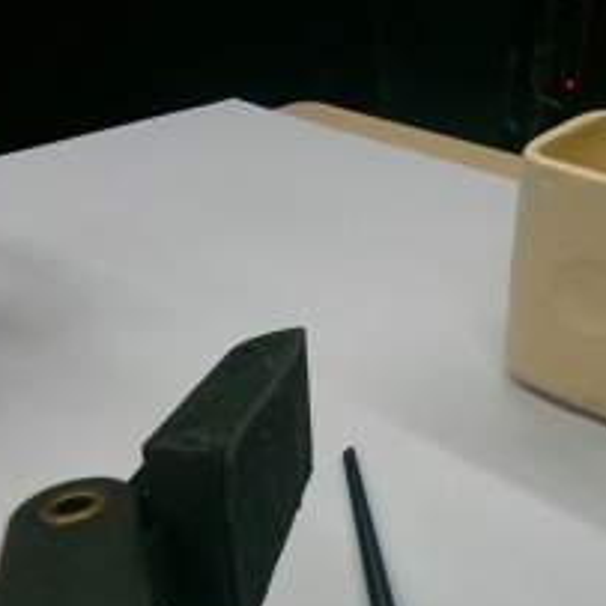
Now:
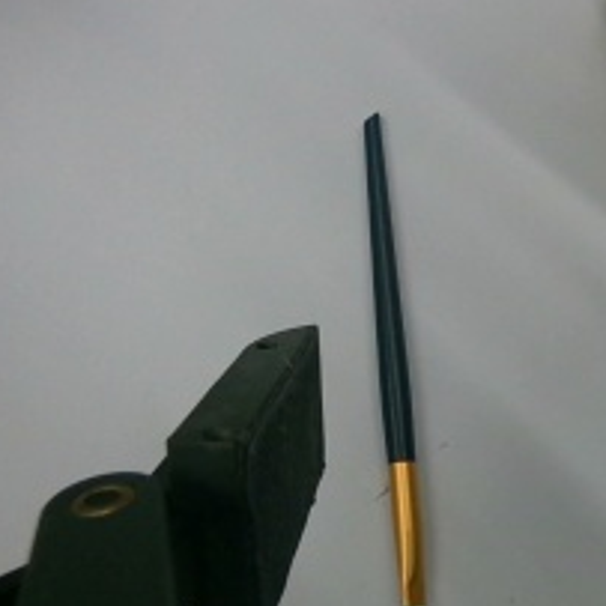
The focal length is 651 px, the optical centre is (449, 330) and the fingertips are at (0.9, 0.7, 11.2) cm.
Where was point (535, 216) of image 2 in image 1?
[484, 503]
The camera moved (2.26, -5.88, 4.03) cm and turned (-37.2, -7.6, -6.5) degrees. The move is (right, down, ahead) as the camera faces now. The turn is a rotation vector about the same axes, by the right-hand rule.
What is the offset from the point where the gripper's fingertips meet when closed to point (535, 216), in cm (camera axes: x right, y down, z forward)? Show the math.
Match in image 1: (484, 503)
Lens distortion: small
With the camera's turn undone = (484, 503) rotated by (37.2, 7.6, 6.5) degrees = (583, 71)
Shift in y = 71 - 216 = -145 px
Pixels from centre = 71 - 330 = -259 px
Depth = (focal length * move down - pixels from centre * move ahead) / shift = (651 * (-5.88) - (-259) * 4.03) / (-145) = (-3827.88 - (-1043.77)) / (-145) = -2784.11 / (-145) = 19.2 cm
Right of the camera = (x - centre x) * depth / focal length = (535 - 449) * 19.2 / 651 = 2.5 cm
Down from the camera = (y - centre y) * depth / focal length = (216 - 330) * 19.2 / 651 = -3.4 cm
Offset = (right, down, depth) - fingertips = (2.5, -3.4, 19.2) - (0.9, 0.7, 11.2) = (1.6, -4.1, 8.0) cm
Between the fingers? no
